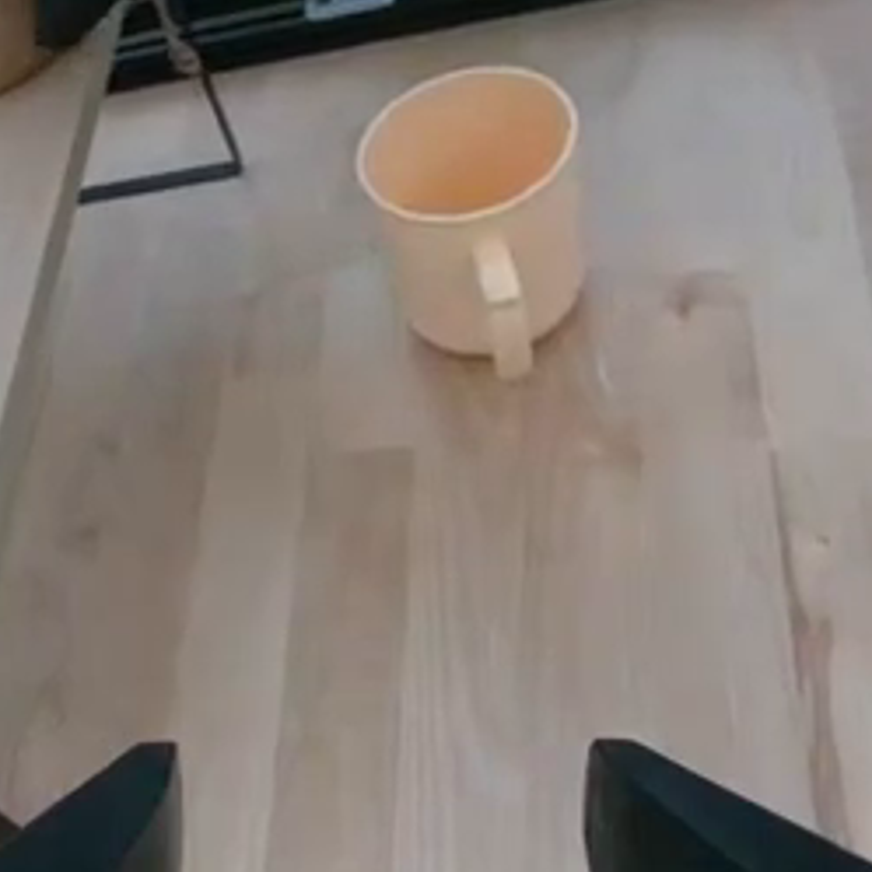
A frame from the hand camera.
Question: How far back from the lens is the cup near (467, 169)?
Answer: 48.7cm.

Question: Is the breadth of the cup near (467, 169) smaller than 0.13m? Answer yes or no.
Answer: Yes.

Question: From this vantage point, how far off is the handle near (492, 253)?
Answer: 42.4cm.

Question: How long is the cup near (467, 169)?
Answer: 11.4cm.

